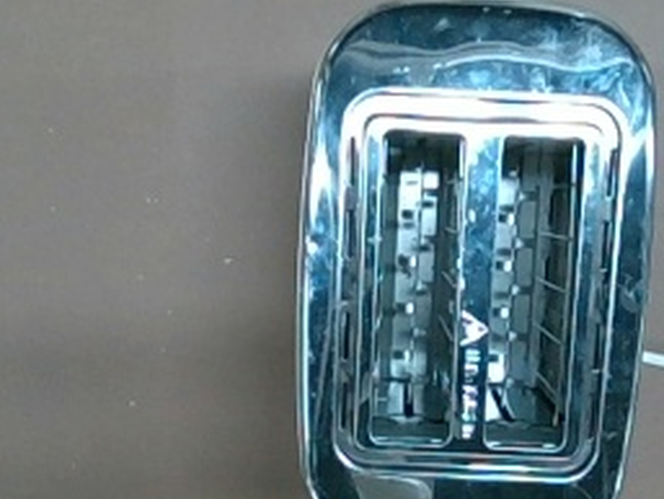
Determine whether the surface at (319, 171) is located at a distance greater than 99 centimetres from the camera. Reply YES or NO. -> NO
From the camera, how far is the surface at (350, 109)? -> 44.0 centimetres
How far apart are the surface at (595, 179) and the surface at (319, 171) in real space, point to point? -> 12.0 centimetres
